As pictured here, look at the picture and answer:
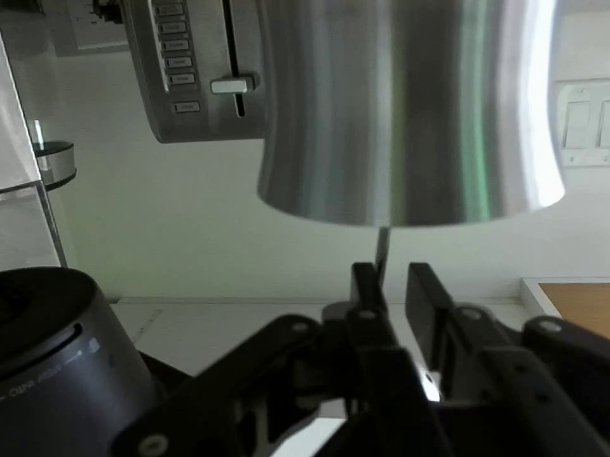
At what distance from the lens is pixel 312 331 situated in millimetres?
111

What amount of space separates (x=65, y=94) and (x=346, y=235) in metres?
0.48

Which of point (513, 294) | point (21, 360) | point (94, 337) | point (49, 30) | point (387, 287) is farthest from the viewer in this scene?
point (513, 294)

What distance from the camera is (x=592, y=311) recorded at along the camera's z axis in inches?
25.53

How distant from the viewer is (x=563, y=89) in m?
0.64

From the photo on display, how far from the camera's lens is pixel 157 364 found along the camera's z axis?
0.29 metres

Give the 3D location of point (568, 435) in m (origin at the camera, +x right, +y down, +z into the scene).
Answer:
(0.042, 0.033, 0.074)

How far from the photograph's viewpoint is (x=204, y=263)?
78.7 centimetres

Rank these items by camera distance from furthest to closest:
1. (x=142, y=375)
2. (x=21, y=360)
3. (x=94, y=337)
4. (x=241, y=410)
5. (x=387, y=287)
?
(x=142, y=375) → (x=94, y=337) → (x=21, y=360) → (x=387, y=287) → (x=241, y=410)

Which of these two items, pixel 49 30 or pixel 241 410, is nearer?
pixel 241 410

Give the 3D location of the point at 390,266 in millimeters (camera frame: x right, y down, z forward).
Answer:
(28, 12, 152)

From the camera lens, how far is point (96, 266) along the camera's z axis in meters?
0.81

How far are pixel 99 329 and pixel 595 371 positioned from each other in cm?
18.4

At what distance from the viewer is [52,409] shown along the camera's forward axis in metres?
0.18

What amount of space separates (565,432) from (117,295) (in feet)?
2.78

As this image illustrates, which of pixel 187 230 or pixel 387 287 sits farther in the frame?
pixel 187 230

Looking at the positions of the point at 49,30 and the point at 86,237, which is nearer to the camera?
the point at 49,30

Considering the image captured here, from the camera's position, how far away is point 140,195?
759 millimetres

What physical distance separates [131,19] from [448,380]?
394 mm

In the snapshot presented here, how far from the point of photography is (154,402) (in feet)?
0.80

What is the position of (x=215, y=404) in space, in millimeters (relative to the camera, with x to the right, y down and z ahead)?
(-17, 33, 88)

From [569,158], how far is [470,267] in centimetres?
21.2

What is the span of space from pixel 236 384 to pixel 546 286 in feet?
2.42
